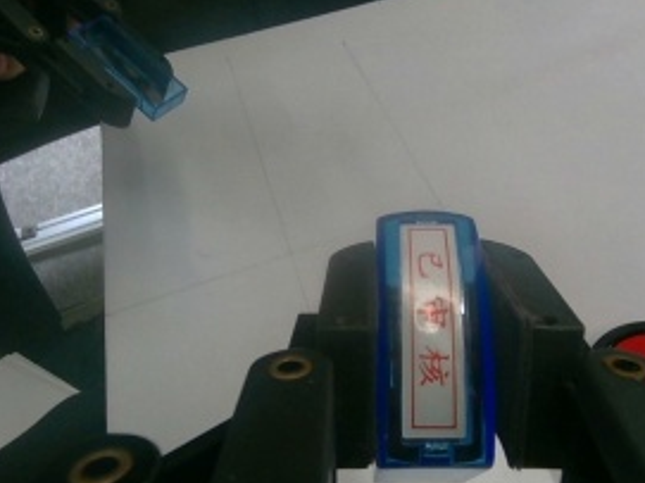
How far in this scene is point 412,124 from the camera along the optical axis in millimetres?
351

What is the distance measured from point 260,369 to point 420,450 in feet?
0.096

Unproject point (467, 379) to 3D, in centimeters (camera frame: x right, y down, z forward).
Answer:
(2.3, 2.2, 8.1)

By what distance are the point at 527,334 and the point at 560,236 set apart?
0.226m

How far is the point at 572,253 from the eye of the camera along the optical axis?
264 millimetres

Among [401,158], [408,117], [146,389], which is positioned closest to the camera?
[146,389]

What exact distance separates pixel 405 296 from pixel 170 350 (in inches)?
8.51

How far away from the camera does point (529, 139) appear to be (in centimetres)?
32.3

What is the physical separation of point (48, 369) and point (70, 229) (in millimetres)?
1055

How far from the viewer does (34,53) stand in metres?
0.250

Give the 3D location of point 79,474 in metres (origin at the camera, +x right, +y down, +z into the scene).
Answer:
(-0.027, 0.026, 0.059)

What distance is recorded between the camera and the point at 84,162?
4.912 feet

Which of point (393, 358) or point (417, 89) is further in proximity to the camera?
point (417, 89)

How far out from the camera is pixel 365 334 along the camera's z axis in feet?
0.245

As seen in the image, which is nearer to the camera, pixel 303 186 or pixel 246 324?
pixel 246 324

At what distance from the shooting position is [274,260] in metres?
0.300

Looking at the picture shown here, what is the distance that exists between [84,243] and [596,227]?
1244 mm

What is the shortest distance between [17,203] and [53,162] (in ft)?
0.492

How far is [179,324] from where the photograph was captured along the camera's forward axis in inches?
11.20

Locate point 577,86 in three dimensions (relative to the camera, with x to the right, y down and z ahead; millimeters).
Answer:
(177, -108, 346)

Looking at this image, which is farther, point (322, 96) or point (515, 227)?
point (322, 96)

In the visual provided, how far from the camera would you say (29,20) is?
0.822 feet

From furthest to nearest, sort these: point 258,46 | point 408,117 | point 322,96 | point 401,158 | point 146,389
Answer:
point 258,46 > point 322,96 > point 408,117 > point 401,158 > point 146,389
